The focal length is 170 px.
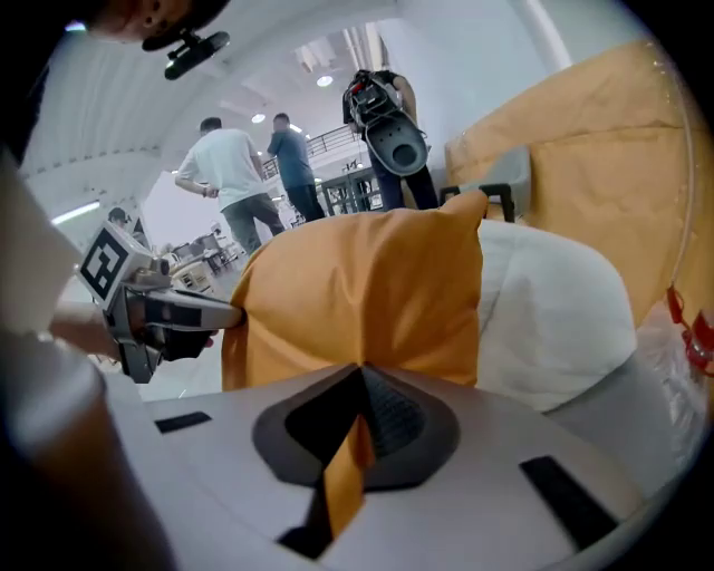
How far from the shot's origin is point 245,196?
41.12 inches

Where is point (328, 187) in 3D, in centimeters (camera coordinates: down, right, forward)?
(-120.5, -41.5, 205.8)

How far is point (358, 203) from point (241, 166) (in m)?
1.43

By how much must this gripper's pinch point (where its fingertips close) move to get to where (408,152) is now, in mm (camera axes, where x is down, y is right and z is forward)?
(-890, 333, 829)

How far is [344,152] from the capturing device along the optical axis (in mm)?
5620

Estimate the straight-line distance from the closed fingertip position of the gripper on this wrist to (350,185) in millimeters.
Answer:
2242

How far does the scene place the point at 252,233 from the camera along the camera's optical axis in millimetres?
1189

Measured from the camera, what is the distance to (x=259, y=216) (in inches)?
49.53

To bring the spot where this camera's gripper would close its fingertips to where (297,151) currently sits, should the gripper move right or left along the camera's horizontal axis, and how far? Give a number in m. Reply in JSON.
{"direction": "left", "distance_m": 0.706}

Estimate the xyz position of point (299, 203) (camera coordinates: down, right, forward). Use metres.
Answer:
(-0.897, -0.720, 1.850)

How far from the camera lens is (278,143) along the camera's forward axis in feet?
4.79

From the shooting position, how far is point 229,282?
239.5 centimetres

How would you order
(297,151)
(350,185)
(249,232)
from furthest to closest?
1. (350,185)
2. (297,151)
3. (249,232)

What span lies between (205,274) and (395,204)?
6.396ft

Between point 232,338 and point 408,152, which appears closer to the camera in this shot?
point 232,338

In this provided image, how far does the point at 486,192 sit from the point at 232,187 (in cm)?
149.3

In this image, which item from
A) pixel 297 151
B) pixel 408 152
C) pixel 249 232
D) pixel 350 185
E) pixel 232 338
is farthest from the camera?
pixel 350 185

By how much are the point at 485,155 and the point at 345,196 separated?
1762 mm

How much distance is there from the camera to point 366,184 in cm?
221.3

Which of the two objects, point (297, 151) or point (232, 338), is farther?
point (297, 151)

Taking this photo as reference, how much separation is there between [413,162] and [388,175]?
219mm

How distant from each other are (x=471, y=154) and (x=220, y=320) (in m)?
1.42

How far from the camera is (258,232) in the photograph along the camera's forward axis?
1270 millimetres

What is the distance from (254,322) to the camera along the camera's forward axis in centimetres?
16.2

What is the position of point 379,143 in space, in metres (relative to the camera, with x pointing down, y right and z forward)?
(-0.915, 0.136, 0.952)

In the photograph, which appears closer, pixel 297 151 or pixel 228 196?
pixel 228 196
